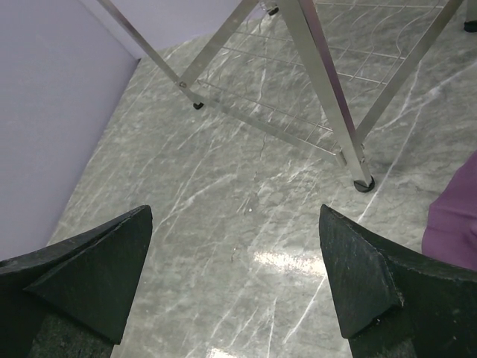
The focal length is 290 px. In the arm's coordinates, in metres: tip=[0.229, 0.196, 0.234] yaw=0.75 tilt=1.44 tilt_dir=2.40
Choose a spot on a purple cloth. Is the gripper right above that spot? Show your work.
Purple cloth: at (449, 240)
Going straight down, the gripper lands at: (348, 288)
Error right in the image ≈ 0.105 m
Error up in the image ≈ 0.032 m
Image right, in the arm's axes = (cos(yaw), sin(yaw)) = (cos(0.75), sin(0.75)) = (0.732, 0.682)
Image up, in the arm's axes = (-sin(yaw), cos(yaw)) = (-0.682, 0.732)
Move = error right × image right + error up × image up = 0.105 × (0.732, 0.682) + 0.032 × (-0.682, 0.732) = (0.055, 0.095) m
New position = tip + move = (0.229, 0.196) + (0.055, 0.095) = (0.284, 0.291) m
Length of the move = √(0.055² + 0.095²) = 0.110 m
Lined up (within 0.02 m)? 0.110 ≥ 0.02, so no
